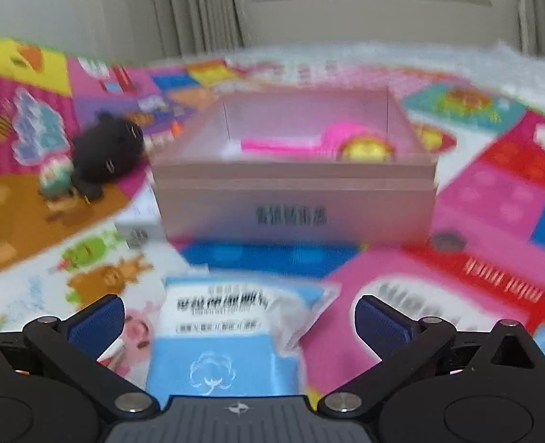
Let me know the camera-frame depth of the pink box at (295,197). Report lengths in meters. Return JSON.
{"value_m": 0.232}
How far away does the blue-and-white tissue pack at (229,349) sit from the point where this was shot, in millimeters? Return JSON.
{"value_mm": 132}
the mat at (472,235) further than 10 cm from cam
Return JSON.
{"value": true}
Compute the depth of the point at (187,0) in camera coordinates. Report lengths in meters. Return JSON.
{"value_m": 1.711}
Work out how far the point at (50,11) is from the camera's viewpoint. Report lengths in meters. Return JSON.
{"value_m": 0.947}
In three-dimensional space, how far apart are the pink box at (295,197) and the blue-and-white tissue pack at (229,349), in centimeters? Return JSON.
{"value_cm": 12.4}
